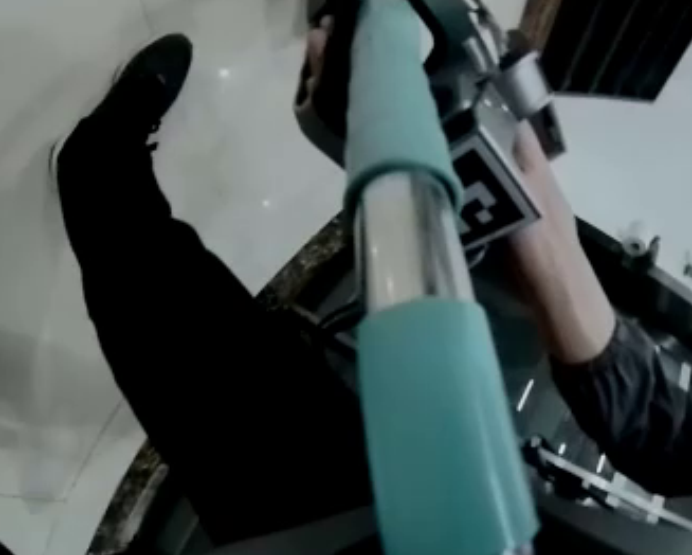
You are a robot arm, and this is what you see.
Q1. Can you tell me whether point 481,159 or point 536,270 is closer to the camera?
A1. point 481,159

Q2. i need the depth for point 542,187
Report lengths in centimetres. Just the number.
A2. 21.1

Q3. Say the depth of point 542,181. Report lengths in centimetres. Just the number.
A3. 21.2

